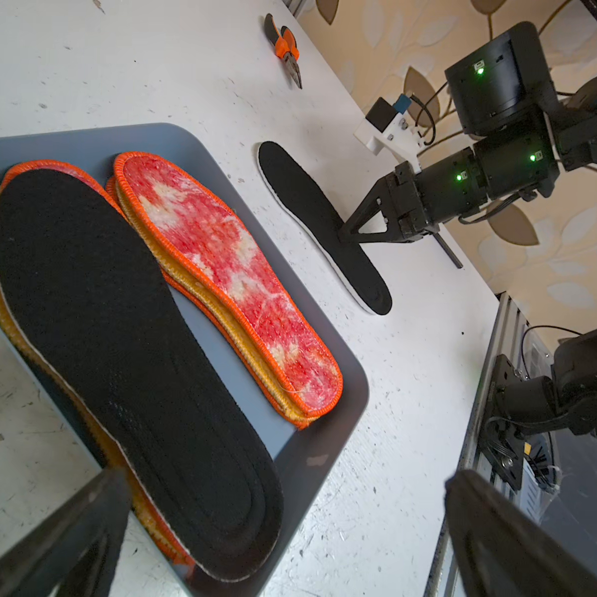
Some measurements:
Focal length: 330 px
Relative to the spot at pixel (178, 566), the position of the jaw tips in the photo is higher.
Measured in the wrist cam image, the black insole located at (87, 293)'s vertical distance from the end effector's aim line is 0.7 centimeters up.
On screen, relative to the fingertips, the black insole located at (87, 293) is higher.
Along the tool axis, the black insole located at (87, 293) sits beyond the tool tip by 10.1 centimeters.
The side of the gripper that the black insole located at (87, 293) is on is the left.
